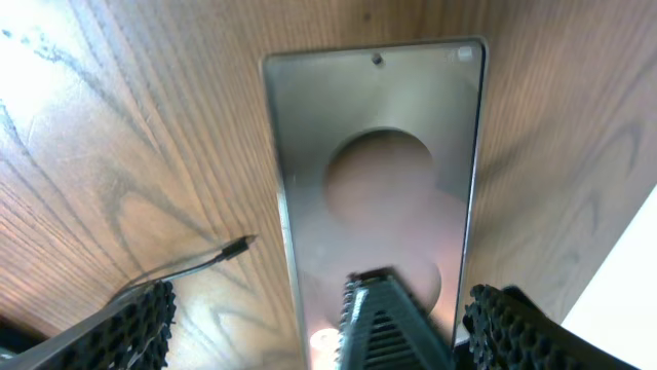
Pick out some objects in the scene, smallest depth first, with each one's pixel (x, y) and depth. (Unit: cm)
silver metal plate: [376, 147]; 11.9 cm
black cable: [234, 248]; 31.6 cm

